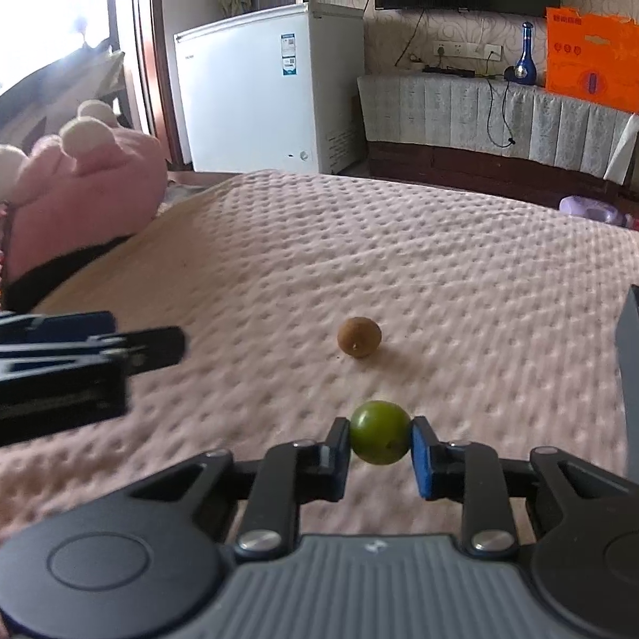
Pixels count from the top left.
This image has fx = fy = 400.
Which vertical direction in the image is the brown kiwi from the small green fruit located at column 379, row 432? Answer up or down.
up

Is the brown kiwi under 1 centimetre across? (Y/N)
N

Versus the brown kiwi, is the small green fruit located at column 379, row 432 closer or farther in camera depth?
closer

